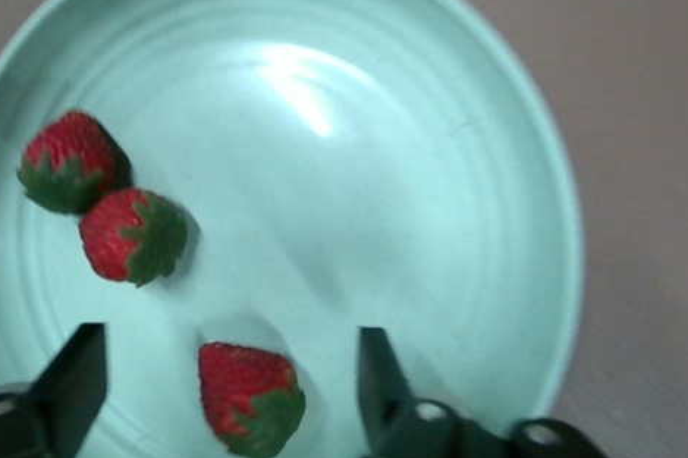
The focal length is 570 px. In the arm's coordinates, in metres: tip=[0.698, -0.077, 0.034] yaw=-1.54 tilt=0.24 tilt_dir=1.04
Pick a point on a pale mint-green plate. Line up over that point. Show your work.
Pale mint-green plate: pixel (379, 163)
Going straight down, the gripper lands at: (245, 352)
Gap right in the picture ≈ 0.044 m
Gap up in the picture ≈ 0.059 m
Picture right, in the arm's axes = (cos(yaw), sin(yaw)) = (cos(-1.54), sin(-1.54)) = (0.031, -1.000)
Picture up, in the arm's axes = (-sin(yaw), cos(yaw)) = (1.000, 0.031)
Move = gap right * picture right + gap up * picture up = 0.044 * (0.031, -1.000) + 0.059 * (1.000, 0.031) = (0.060, -0.042) m
New position = tip + move = (0.698, -0.077) + (0.060, -0.042) = (0.758, -0.119) m
Distance to move = sqrt(0.060^2 + (-0.042)^2) = 0.073 m
Lined up to begin with (within 0.02 m)? 0.073 >= 0.02, so no
